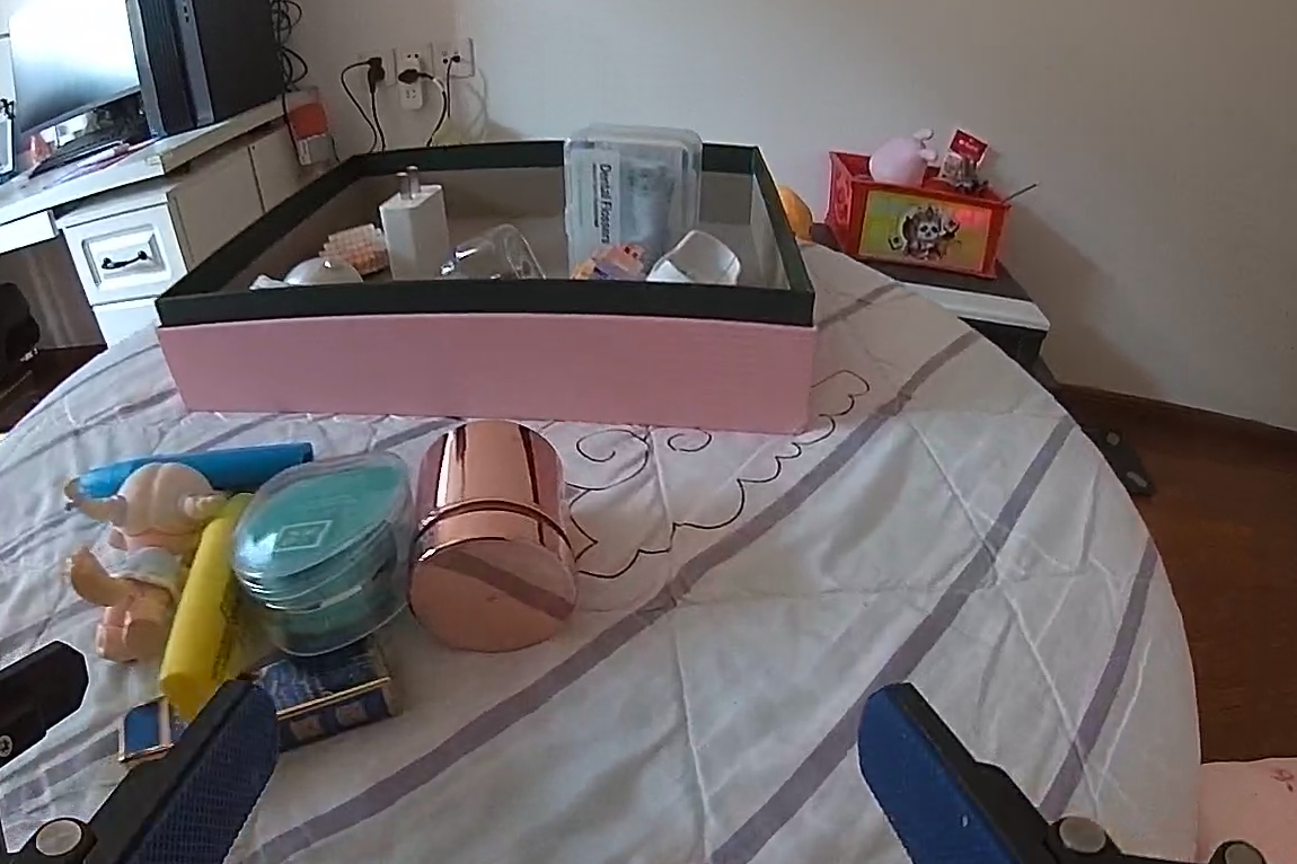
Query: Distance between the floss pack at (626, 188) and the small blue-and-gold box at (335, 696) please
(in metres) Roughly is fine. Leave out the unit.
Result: 0.24
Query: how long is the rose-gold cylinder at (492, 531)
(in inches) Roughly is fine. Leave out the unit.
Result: 3
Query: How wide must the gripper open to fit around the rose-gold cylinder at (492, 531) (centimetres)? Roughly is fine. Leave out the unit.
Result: 4
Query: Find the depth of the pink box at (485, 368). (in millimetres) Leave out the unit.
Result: 264
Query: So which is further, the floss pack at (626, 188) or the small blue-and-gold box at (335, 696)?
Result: floss pack
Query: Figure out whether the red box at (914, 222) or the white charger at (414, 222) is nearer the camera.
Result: white charger
